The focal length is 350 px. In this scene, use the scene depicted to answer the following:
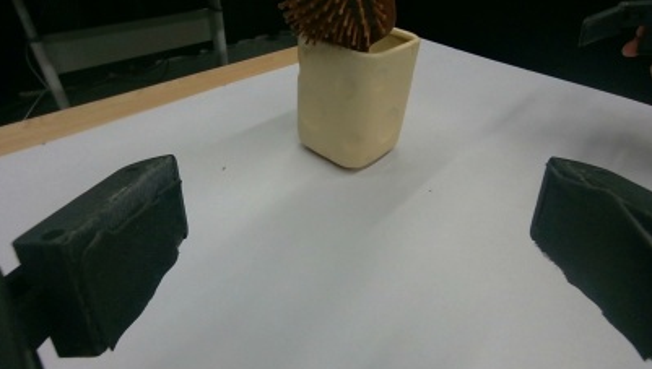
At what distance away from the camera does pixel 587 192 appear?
69 mm

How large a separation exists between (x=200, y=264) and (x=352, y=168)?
6.00 inches

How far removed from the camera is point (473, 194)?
12.36 inches

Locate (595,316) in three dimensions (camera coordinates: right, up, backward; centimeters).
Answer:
(17.6, -8.6, -22.4)

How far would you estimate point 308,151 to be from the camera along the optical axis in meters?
0.35

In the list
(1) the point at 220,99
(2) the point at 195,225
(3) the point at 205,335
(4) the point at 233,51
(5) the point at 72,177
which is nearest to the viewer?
(3) the point at 205,335

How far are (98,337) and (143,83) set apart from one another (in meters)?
2.10

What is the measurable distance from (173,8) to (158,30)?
0.579ft

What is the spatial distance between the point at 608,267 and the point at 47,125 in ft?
1.53

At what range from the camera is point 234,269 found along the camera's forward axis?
236mm

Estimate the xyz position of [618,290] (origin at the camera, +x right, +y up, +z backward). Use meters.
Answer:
(0.054, -0.020, -0.064)

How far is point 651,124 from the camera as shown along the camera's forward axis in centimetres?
44.1

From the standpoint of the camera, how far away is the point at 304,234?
26.4cm

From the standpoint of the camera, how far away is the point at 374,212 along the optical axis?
28.8 cm

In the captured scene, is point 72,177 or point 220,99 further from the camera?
point 220,99

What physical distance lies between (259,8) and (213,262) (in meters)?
2.42

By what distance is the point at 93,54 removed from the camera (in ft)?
4.78

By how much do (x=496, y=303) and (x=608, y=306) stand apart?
0.18 meters

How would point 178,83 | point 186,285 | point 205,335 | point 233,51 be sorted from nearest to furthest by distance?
1. point 205,335
2. point 186,285
3. point 178,83
4. point 233,51

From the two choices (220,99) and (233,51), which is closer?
(220,99)

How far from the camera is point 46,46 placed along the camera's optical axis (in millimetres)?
1336

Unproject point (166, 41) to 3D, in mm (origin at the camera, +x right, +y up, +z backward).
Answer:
(-735, 661, -1633)

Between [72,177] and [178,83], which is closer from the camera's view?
[72,177]
